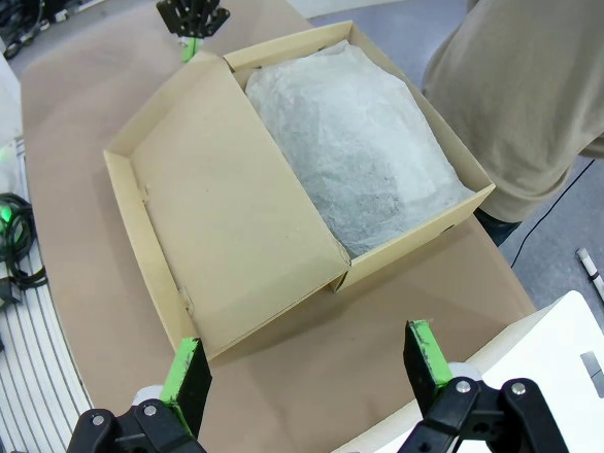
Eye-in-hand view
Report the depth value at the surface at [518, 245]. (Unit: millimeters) 1155 mm
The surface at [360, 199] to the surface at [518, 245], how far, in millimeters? 975 mm
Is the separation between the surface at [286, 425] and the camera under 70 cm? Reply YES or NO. YES
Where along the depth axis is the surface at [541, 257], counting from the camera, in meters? 1.122 m
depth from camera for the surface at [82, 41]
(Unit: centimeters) 81.1 cm
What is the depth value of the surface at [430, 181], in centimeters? 43.6 cm
